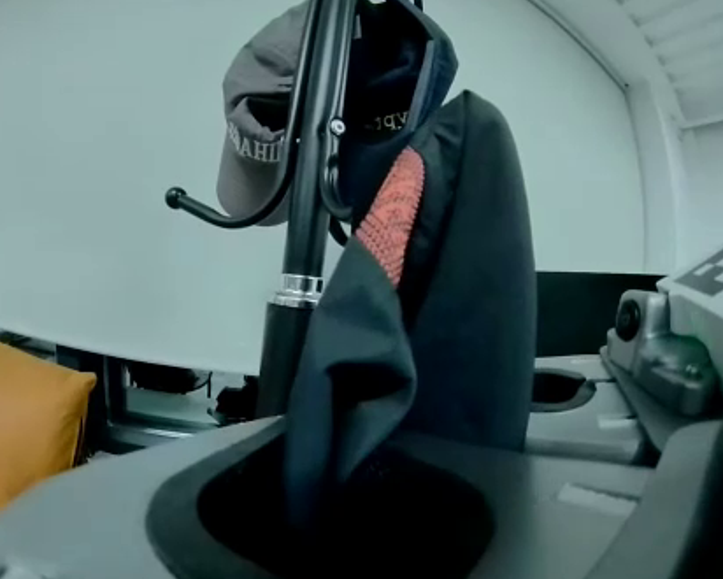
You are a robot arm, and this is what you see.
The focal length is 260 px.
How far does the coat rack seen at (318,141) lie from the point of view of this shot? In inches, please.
7.1
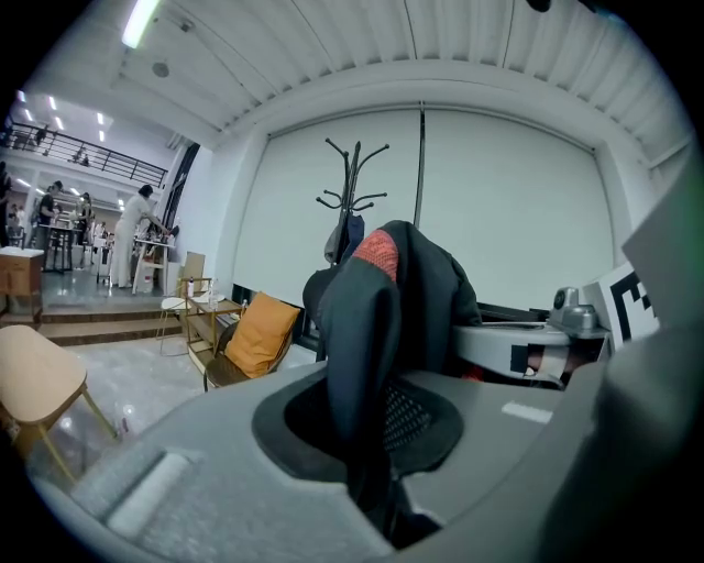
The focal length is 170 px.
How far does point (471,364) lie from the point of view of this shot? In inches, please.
4.3
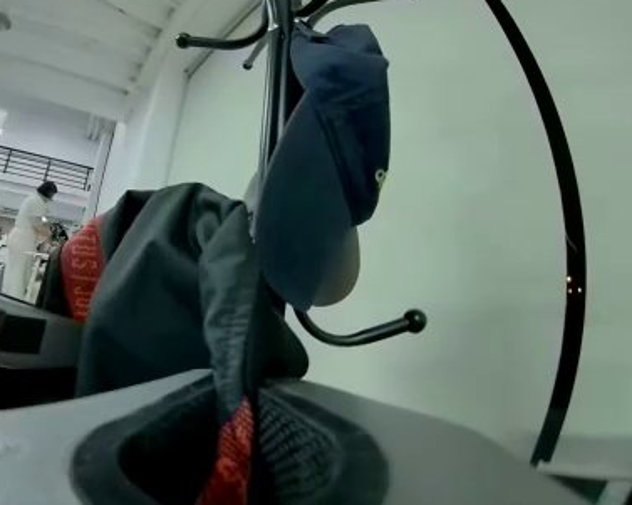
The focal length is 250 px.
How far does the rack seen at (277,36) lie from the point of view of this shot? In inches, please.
8.6
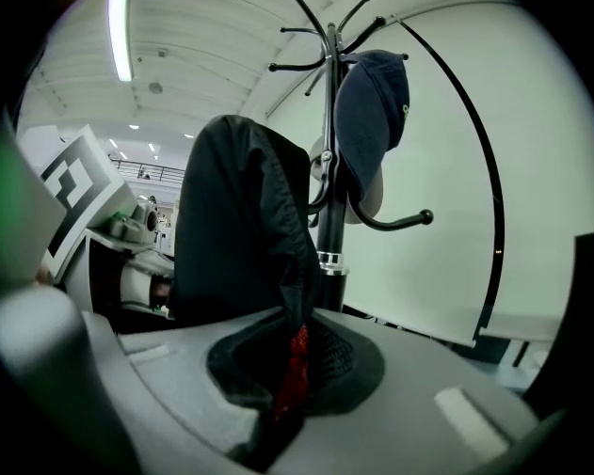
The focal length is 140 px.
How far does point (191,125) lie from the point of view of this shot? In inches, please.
70.8
